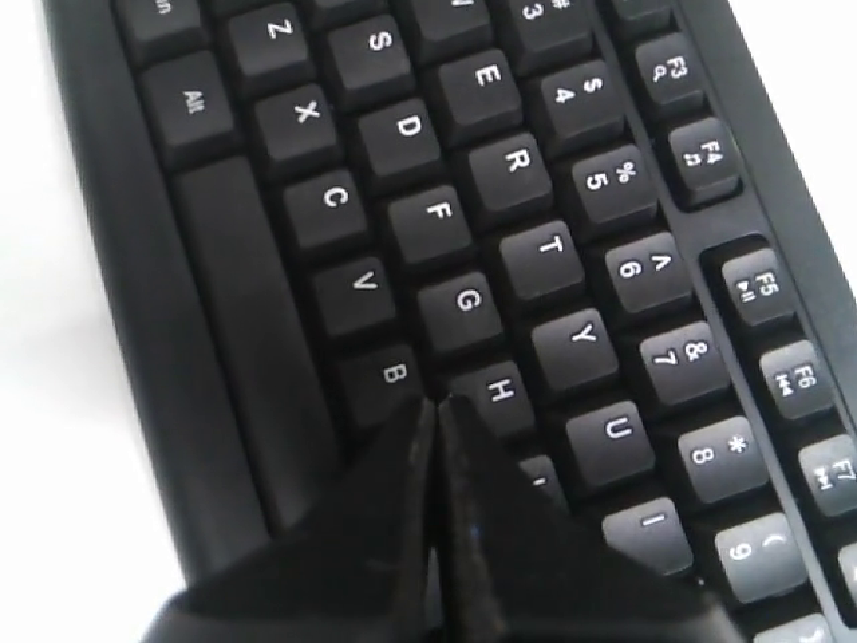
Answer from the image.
Q: Forward gap along the gripper's pointing direction between gripper tips and the keyboard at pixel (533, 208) in m? Return JSON.
A: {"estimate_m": 0.032}
Q: If the gripper were to line up with the keyboard, would it shift left or right? Return JSON.
A: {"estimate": "right"}
Q: Up or down, in the image from the gripper's camera, to point the fingers at the keyboard? Return JSON.
A: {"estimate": "up"}
